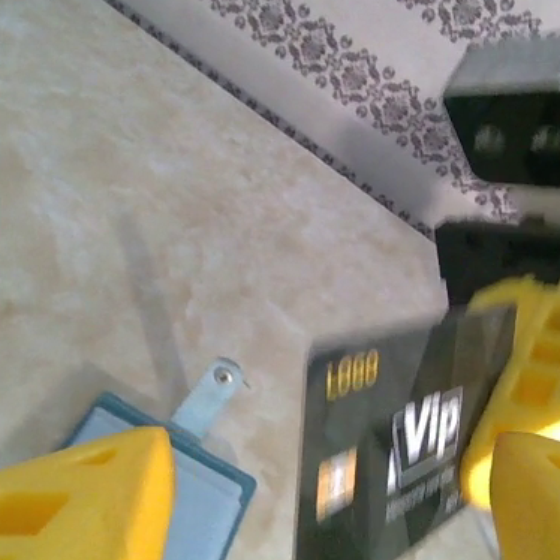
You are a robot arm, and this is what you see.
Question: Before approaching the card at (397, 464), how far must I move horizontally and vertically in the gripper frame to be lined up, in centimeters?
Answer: Right by 1.4 cm; down by 2.5 cm.

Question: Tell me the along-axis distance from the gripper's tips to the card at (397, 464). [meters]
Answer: ~0.023 m.

